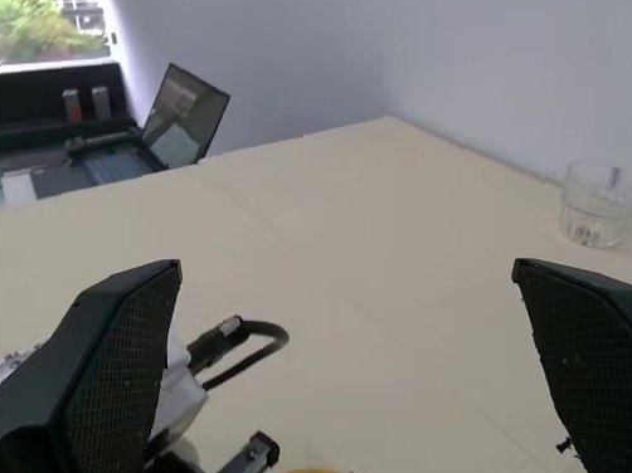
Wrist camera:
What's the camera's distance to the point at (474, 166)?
30 inches.
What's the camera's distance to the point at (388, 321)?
18 inches.
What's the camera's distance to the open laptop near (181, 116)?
38 inches.
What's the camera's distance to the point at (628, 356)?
3 inches.
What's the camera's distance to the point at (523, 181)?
28 inches.
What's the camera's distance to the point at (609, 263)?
21 inches.
